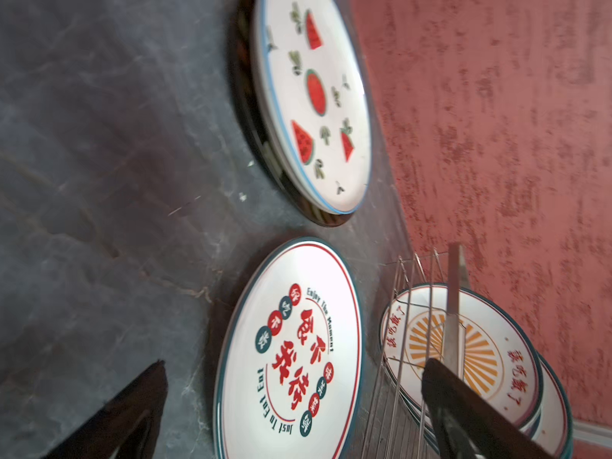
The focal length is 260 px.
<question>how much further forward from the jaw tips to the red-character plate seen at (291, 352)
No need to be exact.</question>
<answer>Measured along the approach axis, the fingertips are short of the red-character plate seen at (291, 352) by 4 in.</answer>
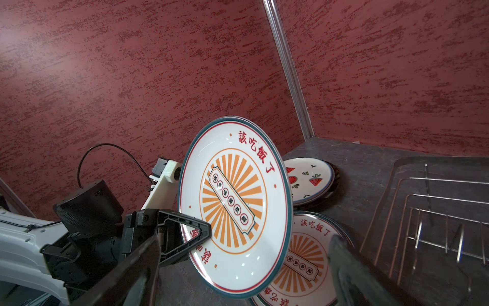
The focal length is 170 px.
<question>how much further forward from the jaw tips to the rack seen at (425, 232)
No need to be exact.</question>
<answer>Measured along the approach axis, the fingertips are short of the rack seen at (425, 232) by 5 in.</answer>
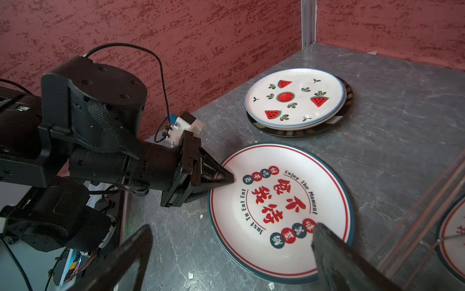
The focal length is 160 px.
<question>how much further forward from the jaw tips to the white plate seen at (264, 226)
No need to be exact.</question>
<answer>Measured along the approach axis, the fingertips are short of the white plate seen at (264, 226) by 4 in.</answer>
